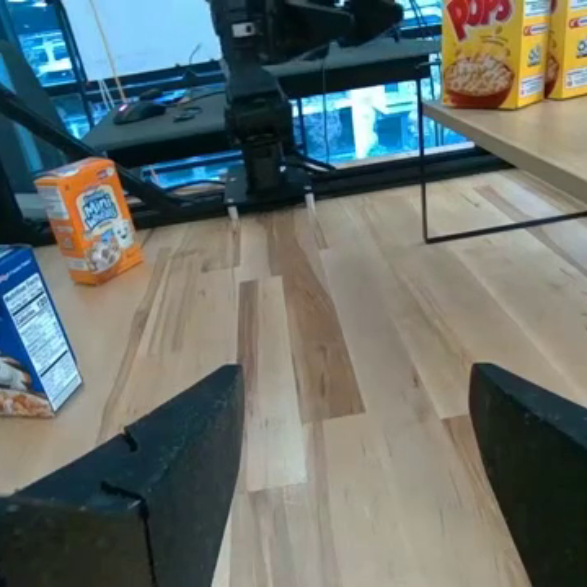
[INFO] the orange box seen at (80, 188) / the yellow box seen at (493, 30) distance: 17 in.
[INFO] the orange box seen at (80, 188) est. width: 3 in.
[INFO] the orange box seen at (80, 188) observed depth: 22 in.
